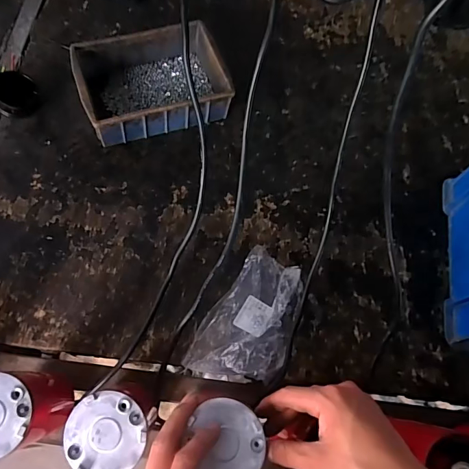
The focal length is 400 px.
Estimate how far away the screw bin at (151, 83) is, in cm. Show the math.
Edges: (79, 97), (225, 65)
True size ≈ 26.3 cm
Size in the image = √((225 − 79)² + (97 − 65)²) = 149 px
Depth = focal length × true size / size in the image = 400 × 26.3 / 149 = 70.6 cm
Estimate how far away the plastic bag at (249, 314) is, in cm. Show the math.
Edges: (262, 246), (191, 374)
True size ≈ 20.1 cm
Size in the image = √((262 − 191)² + (374 − 246)²) = 146 px
Depth = focal length × true size / size in the image = 400 × 20.1 / 146 = 55.1 cm
